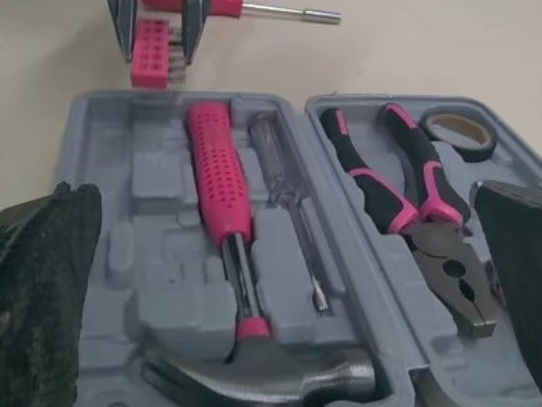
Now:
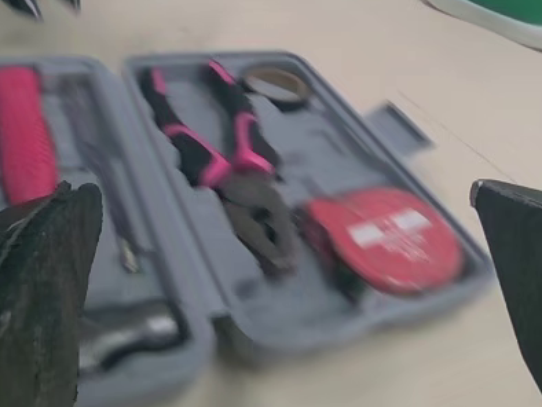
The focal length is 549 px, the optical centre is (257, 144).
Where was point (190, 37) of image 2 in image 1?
[366, 80]
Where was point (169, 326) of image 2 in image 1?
[367, 374]
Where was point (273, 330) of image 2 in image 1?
[474, 395]
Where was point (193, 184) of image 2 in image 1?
[381, 229]
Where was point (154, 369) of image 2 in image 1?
out of view
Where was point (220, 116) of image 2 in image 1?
[403, 160]
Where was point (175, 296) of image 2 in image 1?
[372, 343]
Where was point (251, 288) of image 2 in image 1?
[449, 345]
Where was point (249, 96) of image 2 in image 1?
[433, 143]
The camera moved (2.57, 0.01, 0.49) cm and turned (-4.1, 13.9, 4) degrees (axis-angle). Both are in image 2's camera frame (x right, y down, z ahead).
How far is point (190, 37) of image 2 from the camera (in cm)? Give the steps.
Same point in image 1: (366, 80)
Lens distortion: small
Corrected for the turn = (366, 80) rotated by (4.1, -13.9, -4) degrees = (226, 38)
Shift in x = 226 − 190 = 36 px
Pixels from centre = 226 − 257 = -31 px
Depth = (focal length × move right − pixels from centre × move ahead) ÷ shift = (549 × 2.57 − (-31) × 0.49) ÷ 36 = (1410.93 − (-15.19)) ÷ 36 = 1426.12 ÷ 36 = 39.6 cm
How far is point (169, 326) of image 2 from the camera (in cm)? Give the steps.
Same point in image 1: (367, 374)
Lens distortion: small
Corrected for the turn = (367, 374) rotated by (4.1, -13.9, -4) degrees = (245, 321)
Shift in x = 245 − 169 = 76 px
Pixels from centre = 245 − 257 = -12 px
Depth = (focal length × move right − pixels from centre × move ahead) ÷ shift = (549 × 2.57 − (-12) × 0.49) ÷ 76 = (1410.93 − (-5.88)) ÷ 76 = 1416.81 ÷ 76 = 18.6 cm
